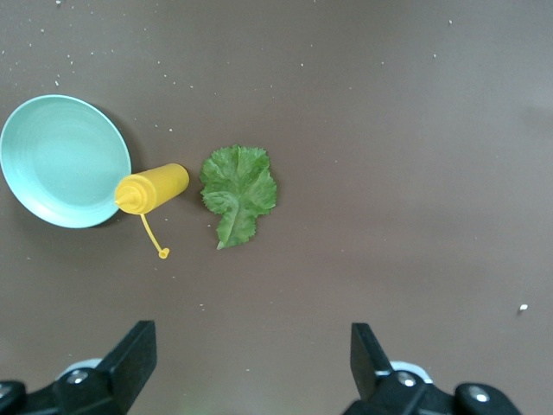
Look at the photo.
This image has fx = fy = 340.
1. Tell me the distance from the viewpoint to the green lettuce leaf near (238, 192). Answer in centimeters.
51.4 cm.
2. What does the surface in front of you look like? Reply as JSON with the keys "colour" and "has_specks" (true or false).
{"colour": "greyish brown", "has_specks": true}
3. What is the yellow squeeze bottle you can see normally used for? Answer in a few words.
Dispensing a condiment or sauce
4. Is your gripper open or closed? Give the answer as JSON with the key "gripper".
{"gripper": "open"}
5. What's the camera's distance to the surface at (200, 97), in centimeters?
49.0 cm.
